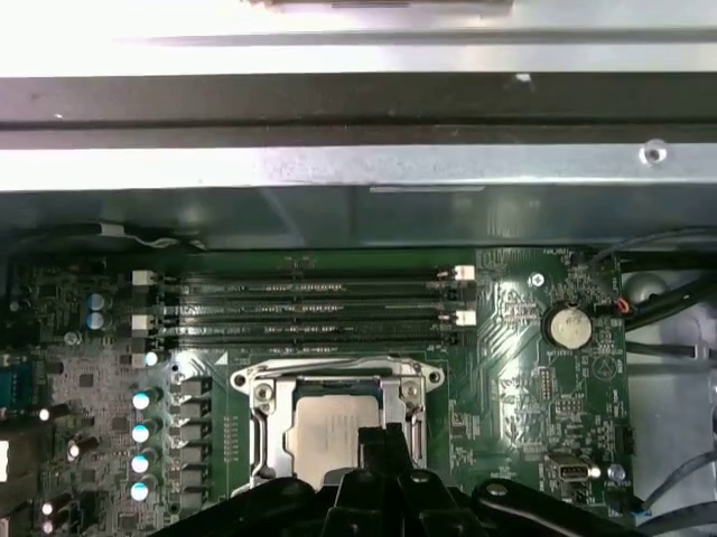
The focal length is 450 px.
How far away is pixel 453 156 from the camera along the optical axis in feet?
0.234

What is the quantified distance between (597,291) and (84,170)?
0.224 m

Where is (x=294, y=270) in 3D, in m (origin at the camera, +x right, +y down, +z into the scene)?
(-0.030, -0.001, 0.217)

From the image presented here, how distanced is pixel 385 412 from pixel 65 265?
0.564ft

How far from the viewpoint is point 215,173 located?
2.78 inches

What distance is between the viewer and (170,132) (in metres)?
0.071

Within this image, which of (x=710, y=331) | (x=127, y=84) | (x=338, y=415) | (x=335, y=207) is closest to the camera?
(x=127, y=84)

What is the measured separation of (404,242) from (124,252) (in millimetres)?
132

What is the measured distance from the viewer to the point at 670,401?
9.09 inches

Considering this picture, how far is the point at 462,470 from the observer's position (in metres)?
0.213

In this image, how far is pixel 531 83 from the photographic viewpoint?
2.78 inches

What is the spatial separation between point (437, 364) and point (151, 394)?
0.137 m

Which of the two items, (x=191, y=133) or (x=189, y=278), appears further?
(x=189, y=278)

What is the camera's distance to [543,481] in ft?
0.701

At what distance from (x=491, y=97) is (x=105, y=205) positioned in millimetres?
122

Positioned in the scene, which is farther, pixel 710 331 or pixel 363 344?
pixel 710 331

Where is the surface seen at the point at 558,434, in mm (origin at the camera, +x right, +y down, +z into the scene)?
(99, 79, 215)

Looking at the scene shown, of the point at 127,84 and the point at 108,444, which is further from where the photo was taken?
the point at 108,444

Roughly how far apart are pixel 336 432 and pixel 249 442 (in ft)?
0.141

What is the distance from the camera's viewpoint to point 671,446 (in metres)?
0.229

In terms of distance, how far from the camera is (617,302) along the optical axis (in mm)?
201

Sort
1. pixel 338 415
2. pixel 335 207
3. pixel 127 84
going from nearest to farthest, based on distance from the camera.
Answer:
pixel 127 84 < pixel 335 207 < pixel 338 415

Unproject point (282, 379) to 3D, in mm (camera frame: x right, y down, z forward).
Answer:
(-35, 50, 210)
